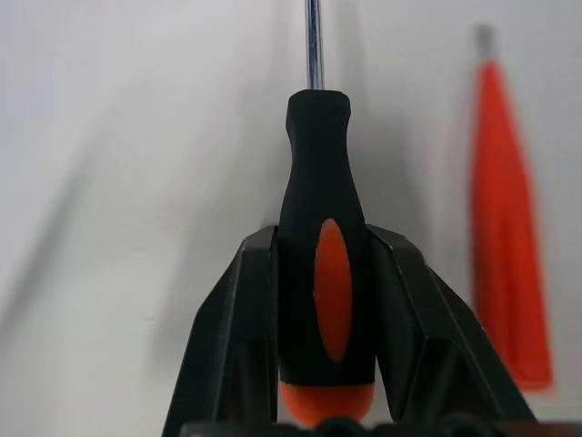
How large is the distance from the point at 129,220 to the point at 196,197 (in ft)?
0.068

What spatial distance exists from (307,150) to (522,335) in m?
0.074

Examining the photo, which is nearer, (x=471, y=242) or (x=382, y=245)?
(x=382, y=245)

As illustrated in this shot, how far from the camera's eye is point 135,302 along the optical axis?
0.323 ft

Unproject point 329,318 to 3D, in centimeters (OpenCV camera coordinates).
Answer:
(0.8, 2.1, 7.6)

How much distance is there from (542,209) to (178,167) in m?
0.109

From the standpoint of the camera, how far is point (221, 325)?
62 millimetres

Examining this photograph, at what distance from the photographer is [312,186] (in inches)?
3.35

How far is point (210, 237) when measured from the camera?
4.08 inches

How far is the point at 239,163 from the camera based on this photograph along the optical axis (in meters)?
0.109

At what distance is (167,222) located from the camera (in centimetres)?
10.5

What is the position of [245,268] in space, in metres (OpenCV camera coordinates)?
(-0.008, 0.009, 0.069)

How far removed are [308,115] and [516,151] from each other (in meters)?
0.068

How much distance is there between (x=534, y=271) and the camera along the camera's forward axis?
0.098 m

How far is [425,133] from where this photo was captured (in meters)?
0.110

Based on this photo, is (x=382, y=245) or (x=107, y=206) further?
(x=107, y=206)

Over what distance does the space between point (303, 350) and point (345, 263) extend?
21 mm

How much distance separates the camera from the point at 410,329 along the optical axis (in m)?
0.061

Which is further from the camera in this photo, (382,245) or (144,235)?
(144,235)

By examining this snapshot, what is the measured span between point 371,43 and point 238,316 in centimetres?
10.2

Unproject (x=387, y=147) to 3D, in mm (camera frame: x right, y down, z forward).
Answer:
(30, -22, 110)
